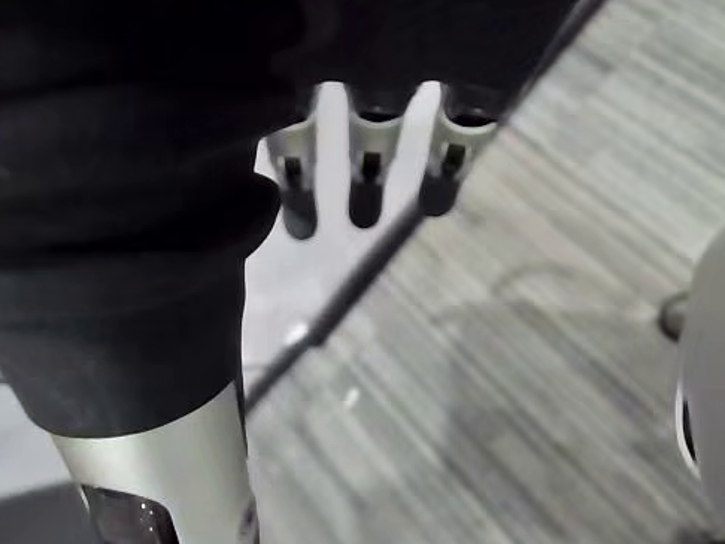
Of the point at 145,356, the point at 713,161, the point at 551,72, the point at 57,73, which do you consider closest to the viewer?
the point at 57,73

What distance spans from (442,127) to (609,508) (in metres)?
0.566

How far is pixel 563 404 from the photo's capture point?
1.798 ft

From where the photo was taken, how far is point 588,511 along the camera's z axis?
1.687 feet

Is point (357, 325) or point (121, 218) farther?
point (357, 325)

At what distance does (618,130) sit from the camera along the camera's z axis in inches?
22.64

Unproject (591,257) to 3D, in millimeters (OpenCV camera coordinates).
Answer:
(290, -20, 561)

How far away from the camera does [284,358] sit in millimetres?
626

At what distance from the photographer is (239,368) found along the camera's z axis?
0.301ft

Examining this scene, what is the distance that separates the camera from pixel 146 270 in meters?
0.063

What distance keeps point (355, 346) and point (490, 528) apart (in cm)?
31.1

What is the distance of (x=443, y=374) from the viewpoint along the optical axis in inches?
25.00

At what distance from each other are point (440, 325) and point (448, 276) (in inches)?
2.87

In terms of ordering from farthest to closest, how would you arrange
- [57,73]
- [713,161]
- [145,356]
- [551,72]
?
1. [551,72]
2. [713,161]
3. [145,356]
4. [57,73]

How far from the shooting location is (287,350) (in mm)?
619

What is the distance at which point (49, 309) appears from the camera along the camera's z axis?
0.063m

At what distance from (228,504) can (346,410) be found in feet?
2.073

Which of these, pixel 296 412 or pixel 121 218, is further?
pixel 296 412

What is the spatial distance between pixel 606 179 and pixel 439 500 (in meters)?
0.483

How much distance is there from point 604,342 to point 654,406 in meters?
0.088

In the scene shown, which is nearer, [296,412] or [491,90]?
[491,90]

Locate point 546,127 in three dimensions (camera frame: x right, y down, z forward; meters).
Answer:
(0.253, -0.199, 0.620)

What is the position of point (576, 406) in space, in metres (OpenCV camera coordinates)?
(0.265, 0.166, 0.540)
